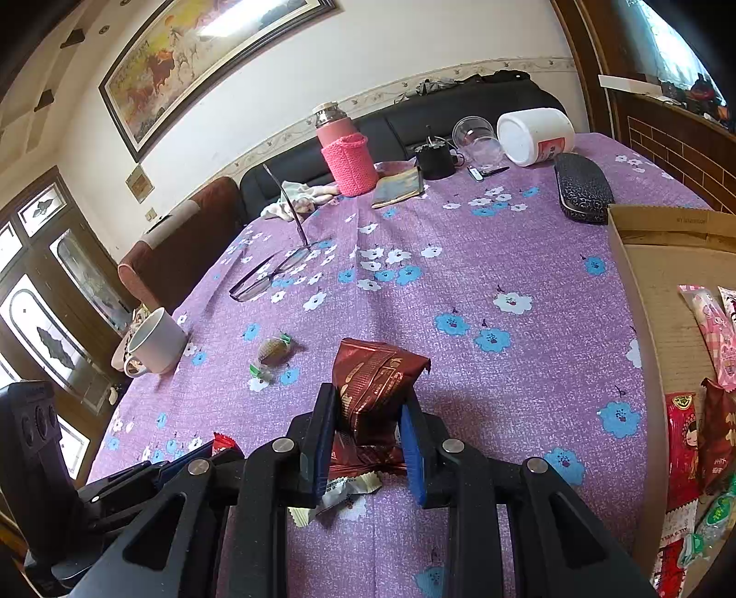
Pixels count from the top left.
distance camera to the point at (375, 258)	29.5 cm
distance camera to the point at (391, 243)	30.0 cm
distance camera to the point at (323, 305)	27.7 cm
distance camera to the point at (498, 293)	19.7 cm
